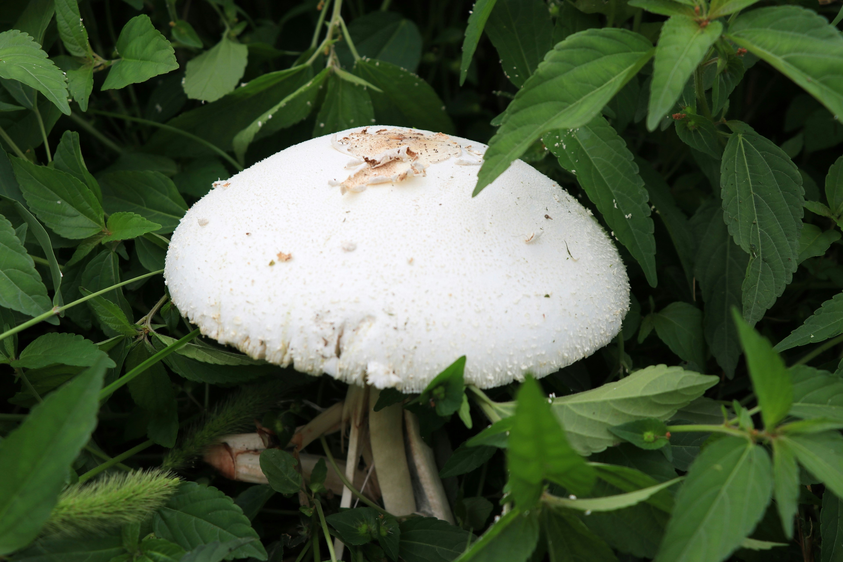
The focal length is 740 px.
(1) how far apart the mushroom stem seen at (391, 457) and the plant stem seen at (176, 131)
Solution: 7.0 inches.
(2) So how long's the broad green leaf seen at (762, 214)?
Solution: 2.5 inches.
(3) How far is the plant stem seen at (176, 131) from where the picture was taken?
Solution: 13.4 inches.
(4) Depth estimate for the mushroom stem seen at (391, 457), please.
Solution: 11.1 inches.
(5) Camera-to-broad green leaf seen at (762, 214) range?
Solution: 10.2 inches.
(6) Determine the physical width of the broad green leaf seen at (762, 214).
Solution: 1.1 inches.
